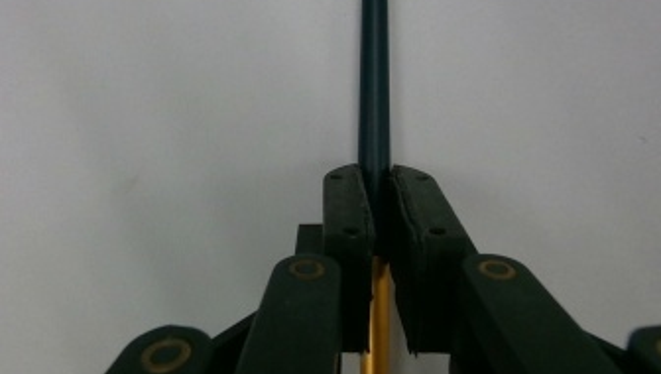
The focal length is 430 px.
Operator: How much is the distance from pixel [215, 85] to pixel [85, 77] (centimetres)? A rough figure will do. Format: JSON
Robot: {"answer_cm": 3}
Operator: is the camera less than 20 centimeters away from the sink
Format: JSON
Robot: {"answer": null}
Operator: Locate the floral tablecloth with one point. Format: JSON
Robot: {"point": null}
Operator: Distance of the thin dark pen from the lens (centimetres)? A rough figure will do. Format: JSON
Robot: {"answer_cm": 11}
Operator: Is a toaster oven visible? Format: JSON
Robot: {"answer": false}
